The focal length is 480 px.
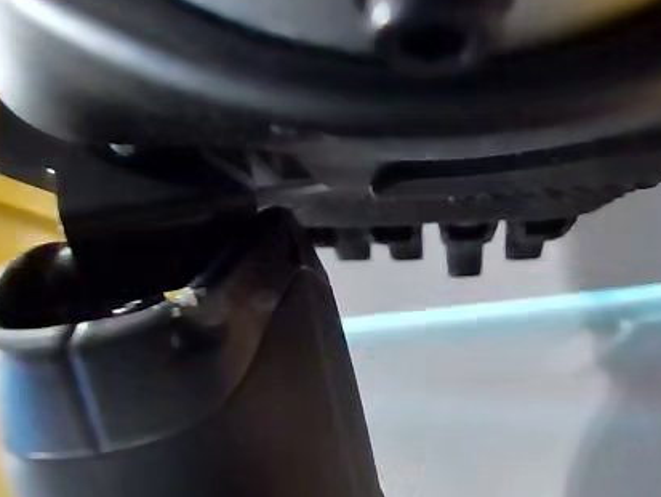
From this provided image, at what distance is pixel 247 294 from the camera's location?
67 millimetres

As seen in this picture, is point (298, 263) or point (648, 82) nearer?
point (648, 82)

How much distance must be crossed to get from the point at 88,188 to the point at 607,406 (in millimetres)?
183

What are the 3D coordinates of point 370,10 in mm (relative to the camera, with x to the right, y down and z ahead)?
(4, -25, 53)

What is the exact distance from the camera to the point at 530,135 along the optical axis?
0.06 metres

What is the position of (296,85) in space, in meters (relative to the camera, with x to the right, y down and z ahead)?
(-0.004, -0.019, 0.059)

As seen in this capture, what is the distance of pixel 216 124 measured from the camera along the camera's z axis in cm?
6.4

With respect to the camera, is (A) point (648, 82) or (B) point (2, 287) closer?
(A) point (648, 82)

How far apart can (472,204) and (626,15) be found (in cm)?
3.4

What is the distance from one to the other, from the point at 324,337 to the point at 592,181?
0.05 meters

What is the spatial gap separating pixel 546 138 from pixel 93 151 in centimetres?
6.3

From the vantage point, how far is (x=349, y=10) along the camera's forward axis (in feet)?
0.18

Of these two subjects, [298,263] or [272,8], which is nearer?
[272,8]

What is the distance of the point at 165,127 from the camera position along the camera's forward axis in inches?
2.66

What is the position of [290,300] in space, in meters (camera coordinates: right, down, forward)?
(-0.006, 0.008, 0.074)

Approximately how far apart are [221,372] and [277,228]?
24mm

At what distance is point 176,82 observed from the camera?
60 mm

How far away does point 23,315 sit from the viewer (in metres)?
0.07

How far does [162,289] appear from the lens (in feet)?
0.25

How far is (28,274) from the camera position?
76mm
